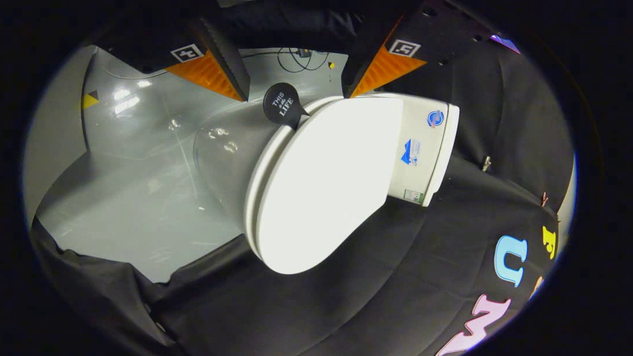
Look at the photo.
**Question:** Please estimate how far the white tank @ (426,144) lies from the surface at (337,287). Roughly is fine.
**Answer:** 21 inches

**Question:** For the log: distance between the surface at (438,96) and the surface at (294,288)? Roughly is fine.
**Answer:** 54 inches

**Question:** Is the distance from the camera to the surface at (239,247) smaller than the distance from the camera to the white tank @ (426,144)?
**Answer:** no

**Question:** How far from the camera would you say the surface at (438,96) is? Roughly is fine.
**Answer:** 37 inches

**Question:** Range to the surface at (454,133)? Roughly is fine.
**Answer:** 19 inches

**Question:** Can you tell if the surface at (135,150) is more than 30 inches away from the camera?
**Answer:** no

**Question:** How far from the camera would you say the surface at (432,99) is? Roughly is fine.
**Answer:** 15 inches

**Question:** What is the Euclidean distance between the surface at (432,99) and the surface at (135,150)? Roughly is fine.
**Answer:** 29 inches

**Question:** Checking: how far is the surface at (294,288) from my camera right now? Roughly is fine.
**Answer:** 20 inches

